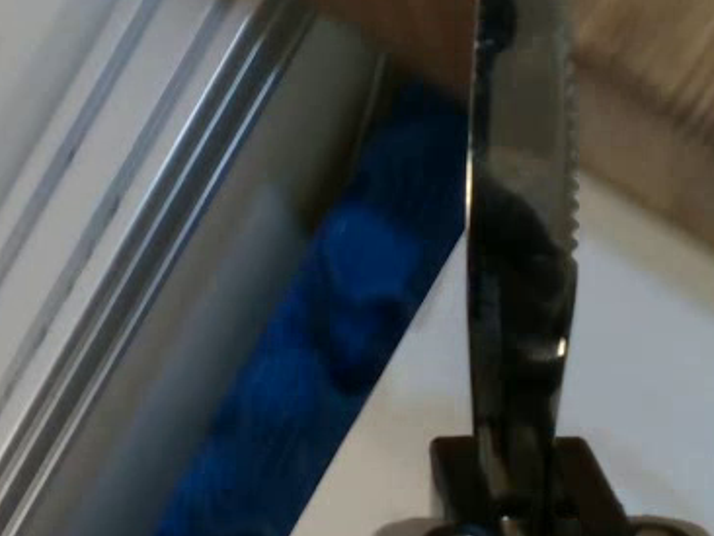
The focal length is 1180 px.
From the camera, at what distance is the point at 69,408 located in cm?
50.7

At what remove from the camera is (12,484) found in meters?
0.493

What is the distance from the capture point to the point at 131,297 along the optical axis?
508mm

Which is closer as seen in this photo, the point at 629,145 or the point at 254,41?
the point at 629,145

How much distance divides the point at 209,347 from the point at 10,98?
196 mm

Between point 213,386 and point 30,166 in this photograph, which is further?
point 213,386

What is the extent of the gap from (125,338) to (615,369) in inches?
8.53

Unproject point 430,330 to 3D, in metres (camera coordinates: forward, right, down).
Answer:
(0.446, 0.028, 0.024)

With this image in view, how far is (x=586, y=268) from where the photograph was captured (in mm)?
435

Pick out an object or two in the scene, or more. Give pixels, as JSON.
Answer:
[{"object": "knife", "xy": [521, 223]}]

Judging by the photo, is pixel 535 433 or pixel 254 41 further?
pixel 254 41

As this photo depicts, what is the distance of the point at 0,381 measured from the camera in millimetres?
485

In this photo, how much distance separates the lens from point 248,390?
66.7cm

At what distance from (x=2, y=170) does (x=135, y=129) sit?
7.3 cm

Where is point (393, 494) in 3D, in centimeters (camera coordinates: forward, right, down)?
(44.0, 1.3, 8.5)

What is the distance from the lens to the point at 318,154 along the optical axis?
654 millimetres

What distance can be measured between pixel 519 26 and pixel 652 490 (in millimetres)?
300

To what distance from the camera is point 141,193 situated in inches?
19.13
